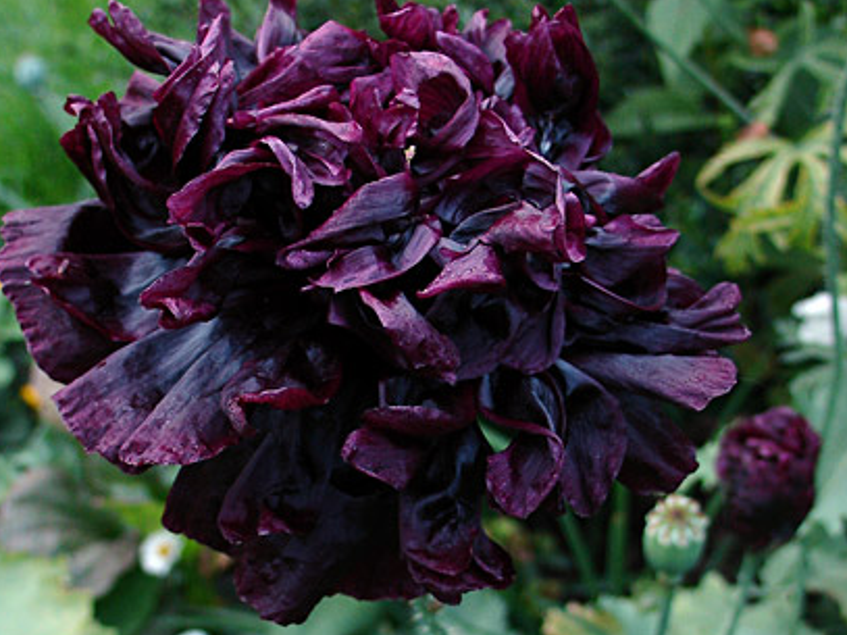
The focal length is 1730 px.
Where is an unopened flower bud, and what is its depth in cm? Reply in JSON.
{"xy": [768, 475], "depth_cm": 36.3}
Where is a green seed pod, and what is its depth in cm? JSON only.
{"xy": [675, 536], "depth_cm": 35.2}
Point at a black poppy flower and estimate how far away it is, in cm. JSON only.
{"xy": [365, 294], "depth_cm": 26.4}
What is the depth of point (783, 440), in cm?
36.7
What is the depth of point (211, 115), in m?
0.274
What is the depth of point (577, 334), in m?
0.284
